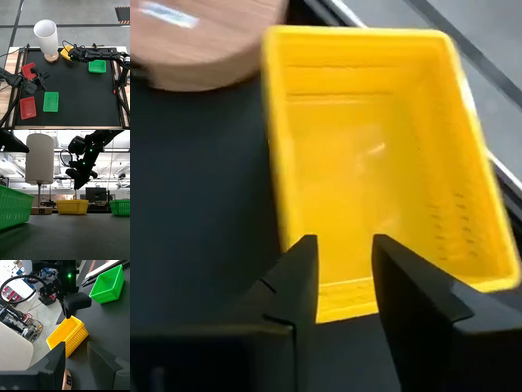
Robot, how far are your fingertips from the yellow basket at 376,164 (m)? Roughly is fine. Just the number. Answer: 0.16
